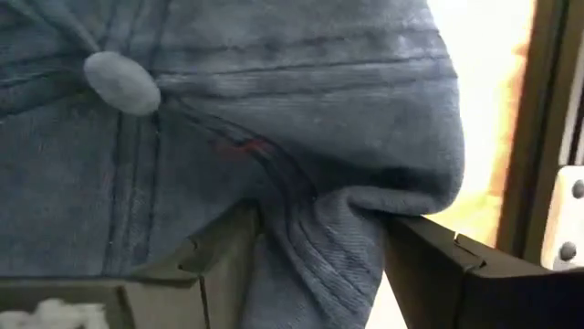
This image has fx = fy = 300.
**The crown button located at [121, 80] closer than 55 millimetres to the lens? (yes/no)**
no

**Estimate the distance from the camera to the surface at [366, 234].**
93 millimetres

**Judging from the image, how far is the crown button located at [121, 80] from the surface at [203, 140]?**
29 millimetres

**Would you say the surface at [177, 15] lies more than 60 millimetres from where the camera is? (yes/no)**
yes

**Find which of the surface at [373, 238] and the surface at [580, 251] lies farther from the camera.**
the surface at [580, 251]

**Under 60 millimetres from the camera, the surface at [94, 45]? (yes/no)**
no

